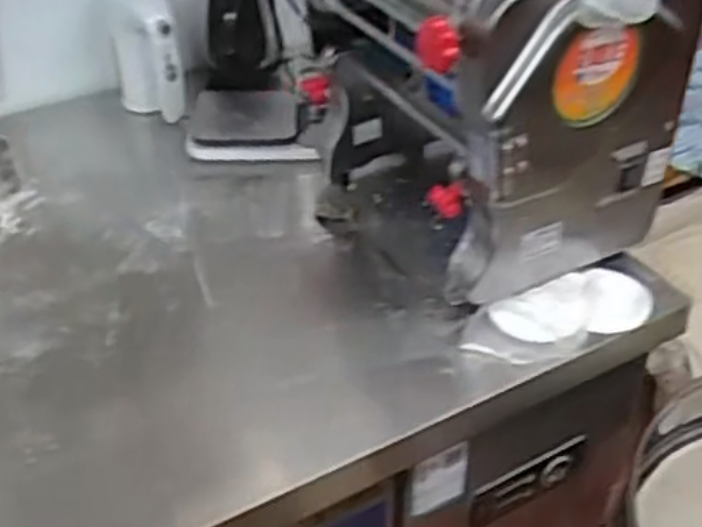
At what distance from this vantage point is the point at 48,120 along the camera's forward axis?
1265mm

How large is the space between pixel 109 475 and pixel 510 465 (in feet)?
1.438

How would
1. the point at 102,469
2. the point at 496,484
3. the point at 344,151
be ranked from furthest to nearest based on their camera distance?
the point at 344,151, the point at 496,484, the point at 102,469

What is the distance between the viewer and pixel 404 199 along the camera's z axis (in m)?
1.112

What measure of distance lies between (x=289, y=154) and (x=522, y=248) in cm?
40.6

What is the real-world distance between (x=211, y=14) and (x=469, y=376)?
0.743 m

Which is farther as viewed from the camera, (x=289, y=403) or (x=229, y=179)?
(x=229, y=179)

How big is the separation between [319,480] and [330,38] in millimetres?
538

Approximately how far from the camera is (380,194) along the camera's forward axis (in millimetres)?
1103

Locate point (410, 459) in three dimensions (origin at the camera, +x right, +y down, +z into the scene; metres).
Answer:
(0.057, 0.185, 0.855)

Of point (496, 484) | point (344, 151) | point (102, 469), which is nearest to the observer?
point (102, 469)

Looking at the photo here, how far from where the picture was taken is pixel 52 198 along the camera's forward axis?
1148 mm

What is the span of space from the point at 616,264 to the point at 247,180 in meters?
0.482

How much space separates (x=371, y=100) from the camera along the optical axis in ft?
3.581

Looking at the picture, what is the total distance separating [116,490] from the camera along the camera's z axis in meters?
0.791

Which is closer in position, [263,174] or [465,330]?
[465,330]

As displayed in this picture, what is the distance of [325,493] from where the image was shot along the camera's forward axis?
814 mm

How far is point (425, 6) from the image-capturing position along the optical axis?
89.0 cm

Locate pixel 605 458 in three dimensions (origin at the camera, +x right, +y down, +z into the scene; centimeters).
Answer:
(32.1, 24.6, 113.8)

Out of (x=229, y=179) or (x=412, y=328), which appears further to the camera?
(x=229, y=179)

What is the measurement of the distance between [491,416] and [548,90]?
1.052 feet

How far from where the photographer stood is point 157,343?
934 millimetres

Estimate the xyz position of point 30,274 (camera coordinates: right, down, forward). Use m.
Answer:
(-0.369, 0.012, 1.043)
